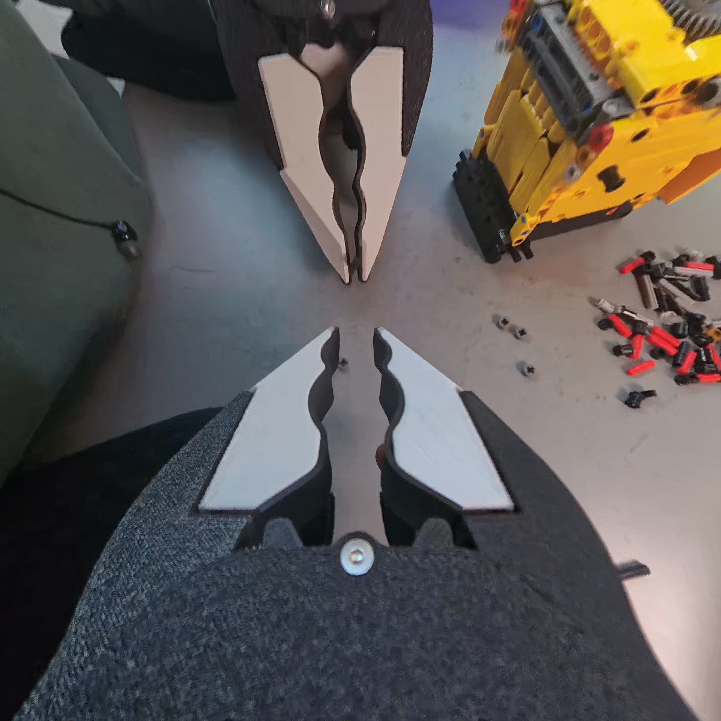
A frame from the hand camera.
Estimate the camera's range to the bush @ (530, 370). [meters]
About 0.183 m
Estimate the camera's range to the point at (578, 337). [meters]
About 0.190 m
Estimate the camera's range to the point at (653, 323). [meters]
About 0.188 m
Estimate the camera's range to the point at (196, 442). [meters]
About 0.077 m
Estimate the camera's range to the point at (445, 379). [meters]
About 0.100 m
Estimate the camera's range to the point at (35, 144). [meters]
About 0.154 m
